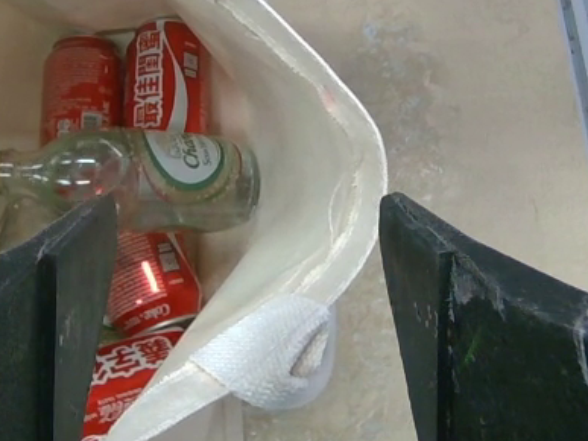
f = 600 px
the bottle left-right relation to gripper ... Left
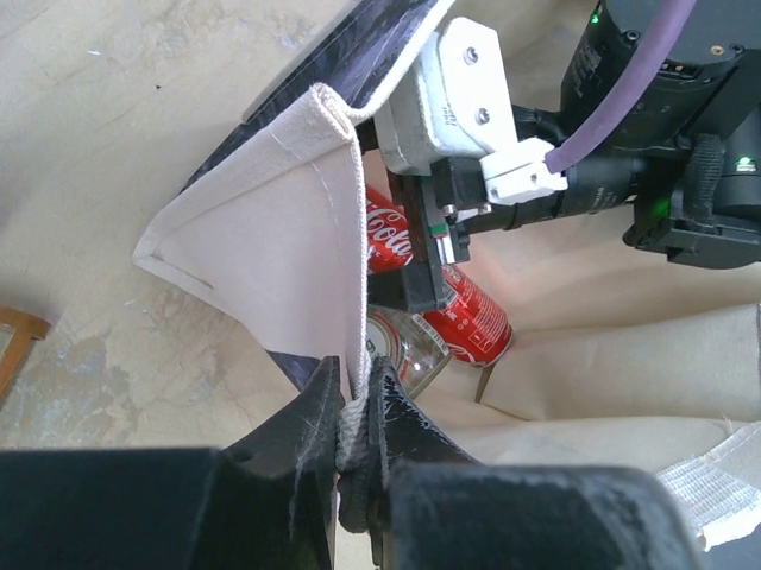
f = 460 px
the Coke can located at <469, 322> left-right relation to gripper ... Right
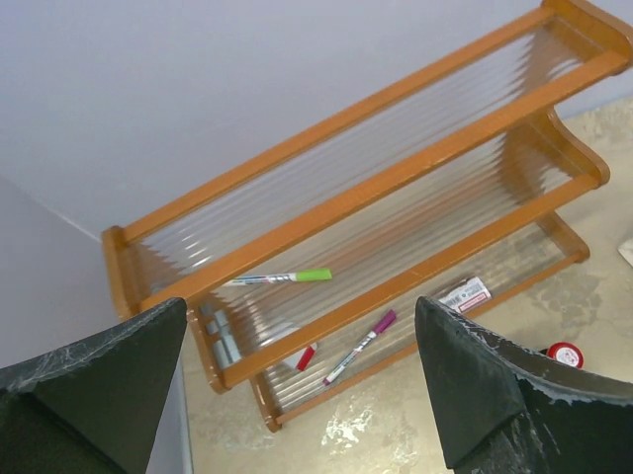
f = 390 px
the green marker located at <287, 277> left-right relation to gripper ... Left
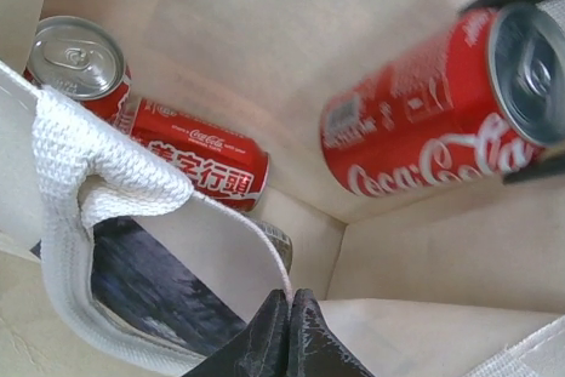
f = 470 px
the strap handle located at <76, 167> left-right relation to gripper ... Left
